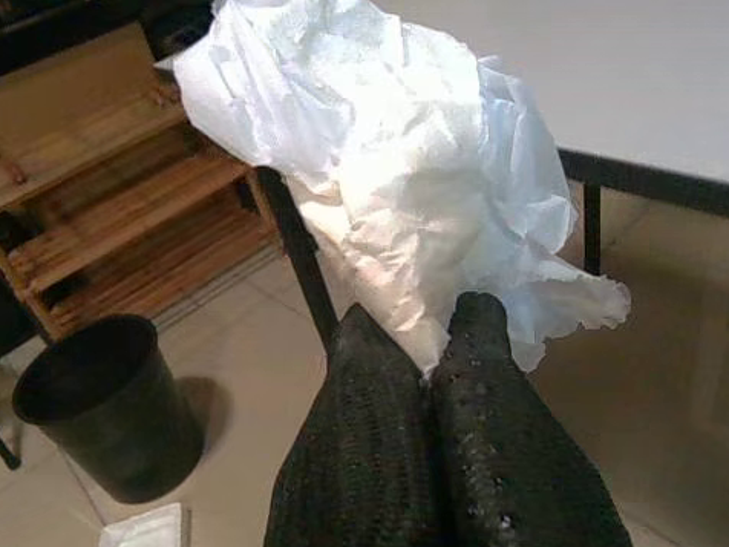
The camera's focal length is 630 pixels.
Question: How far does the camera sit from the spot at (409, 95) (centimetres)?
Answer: approximately 8.7 centimetres

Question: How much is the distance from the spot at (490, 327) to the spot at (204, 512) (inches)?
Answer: approximately 41.3 inches

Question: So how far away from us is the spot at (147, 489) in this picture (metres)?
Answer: approximately 1.033 metres

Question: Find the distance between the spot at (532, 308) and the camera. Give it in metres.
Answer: approximately 0.106 metres

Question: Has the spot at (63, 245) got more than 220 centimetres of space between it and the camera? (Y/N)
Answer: N

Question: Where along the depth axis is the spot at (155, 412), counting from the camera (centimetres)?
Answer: approximately 98.8 centimetres

